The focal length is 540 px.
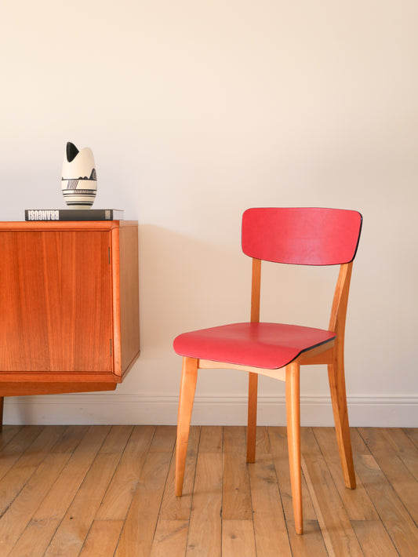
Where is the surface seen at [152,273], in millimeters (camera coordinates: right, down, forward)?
(-227, -20, 2156)

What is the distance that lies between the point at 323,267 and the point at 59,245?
1.02 m

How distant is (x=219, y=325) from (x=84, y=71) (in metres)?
1.13

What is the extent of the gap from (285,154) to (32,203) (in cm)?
102

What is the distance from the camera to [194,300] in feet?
7.11

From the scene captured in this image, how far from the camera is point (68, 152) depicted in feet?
6.10

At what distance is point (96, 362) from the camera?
179 centimetres

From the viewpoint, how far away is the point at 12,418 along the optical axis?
220 cm

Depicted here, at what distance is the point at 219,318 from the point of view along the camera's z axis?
7.13ft

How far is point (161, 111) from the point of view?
6.82 feet

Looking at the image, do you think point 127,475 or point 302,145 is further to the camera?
point 302,145

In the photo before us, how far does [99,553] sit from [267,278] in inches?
46.7

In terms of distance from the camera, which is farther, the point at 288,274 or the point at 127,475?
the point at 288,274

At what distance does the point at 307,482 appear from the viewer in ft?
5.57

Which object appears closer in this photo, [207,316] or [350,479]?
[350,479]

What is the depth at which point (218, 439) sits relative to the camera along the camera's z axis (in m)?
2.04

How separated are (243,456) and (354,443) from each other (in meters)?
0.44

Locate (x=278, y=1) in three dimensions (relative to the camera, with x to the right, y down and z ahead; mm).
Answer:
(262, -1036, 2010)

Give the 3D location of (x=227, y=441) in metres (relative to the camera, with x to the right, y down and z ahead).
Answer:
(0.07, 0.61, 2.03)

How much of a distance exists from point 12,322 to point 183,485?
774 mm

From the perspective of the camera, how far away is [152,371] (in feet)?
7.22
